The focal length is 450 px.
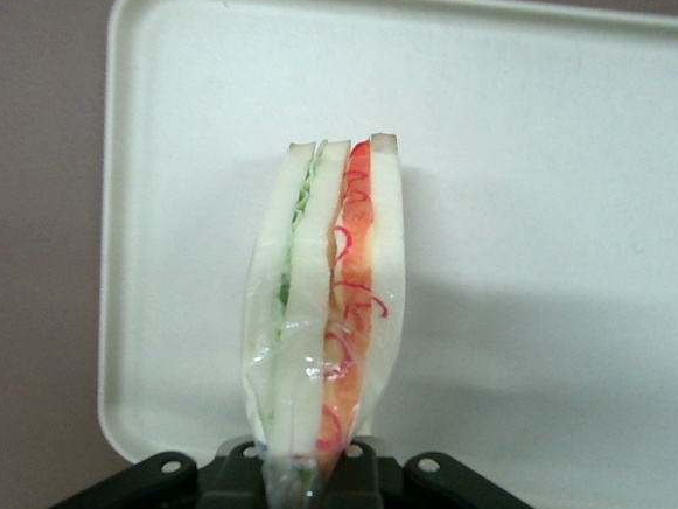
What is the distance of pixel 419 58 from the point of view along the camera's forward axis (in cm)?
22.8

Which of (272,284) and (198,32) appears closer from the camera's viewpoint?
(272,284)

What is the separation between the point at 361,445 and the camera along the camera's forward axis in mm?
118

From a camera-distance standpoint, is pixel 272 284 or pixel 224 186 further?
pixel 224 186

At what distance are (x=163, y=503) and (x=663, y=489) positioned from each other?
276 mm

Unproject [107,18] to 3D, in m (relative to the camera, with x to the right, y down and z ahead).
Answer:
(-0.119, -0.122, 0.240)

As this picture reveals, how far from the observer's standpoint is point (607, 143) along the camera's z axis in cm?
22.5

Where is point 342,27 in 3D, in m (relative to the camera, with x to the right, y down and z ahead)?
(0.002, -0.113, 0.229)

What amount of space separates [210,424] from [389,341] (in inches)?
6.51

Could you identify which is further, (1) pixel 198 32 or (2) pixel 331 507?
(1) pixel 198 32

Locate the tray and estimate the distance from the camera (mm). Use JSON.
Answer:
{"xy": [557, 194], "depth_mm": 230}

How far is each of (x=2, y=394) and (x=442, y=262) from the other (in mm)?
271

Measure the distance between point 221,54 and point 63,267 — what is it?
0.15 m

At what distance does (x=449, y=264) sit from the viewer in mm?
239

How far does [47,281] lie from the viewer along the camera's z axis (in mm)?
261

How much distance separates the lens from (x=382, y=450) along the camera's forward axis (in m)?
0.26

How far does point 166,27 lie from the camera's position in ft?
0.77

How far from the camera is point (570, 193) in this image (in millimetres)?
230

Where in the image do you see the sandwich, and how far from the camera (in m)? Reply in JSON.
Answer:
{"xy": [329, 300], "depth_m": 0.144}
